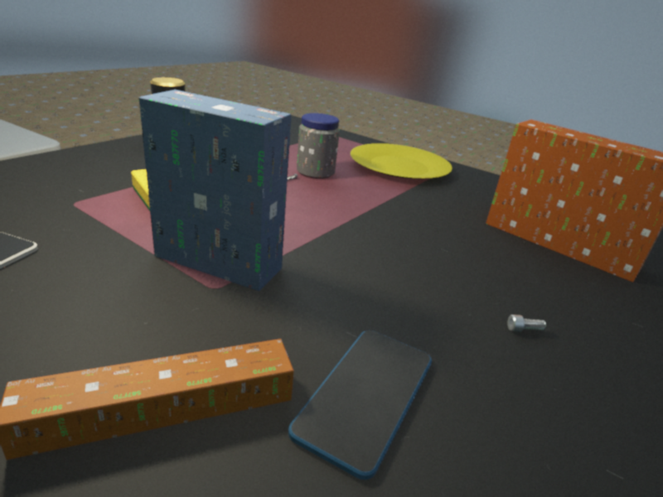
depth excess of the bolt at (525,324) over the point at (249,494) (mm): 191
farthest of the box at (140,396) and the phone at (361,404): phone
the plate at (401,161) depth (from camera) (mm): 1005
